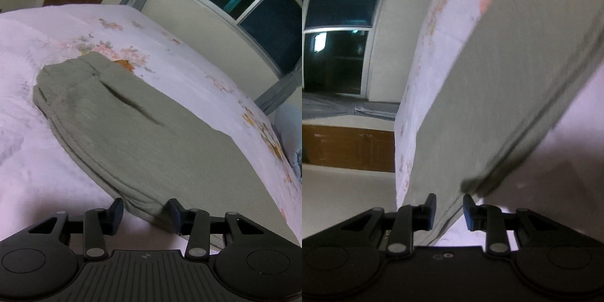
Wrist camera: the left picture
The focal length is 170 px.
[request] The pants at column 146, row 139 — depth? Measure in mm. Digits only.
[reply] 218
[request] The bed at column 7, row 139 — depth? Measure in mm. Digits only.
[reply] 129
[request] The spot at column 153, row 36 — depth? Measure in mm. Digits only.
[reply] 664
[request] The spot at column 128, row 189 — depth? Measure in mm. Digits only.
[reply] 161
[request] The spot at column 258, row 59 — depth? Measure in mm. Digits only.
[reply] 1312
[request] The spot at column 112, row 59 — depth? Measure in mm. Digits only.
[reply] 351
